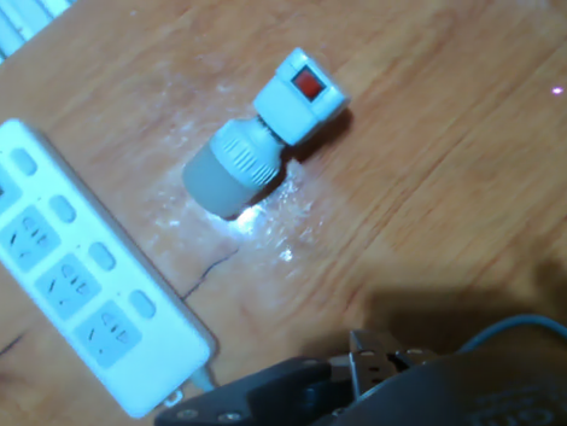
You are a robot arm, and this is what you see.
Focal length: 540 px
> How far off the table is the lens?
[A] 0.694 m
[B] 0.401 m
B
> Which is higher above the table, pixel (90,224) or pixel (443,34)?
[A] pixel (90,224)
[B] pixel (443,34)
A
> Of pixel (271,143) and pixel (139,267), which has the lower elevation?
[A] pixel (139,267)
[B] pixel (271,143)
A
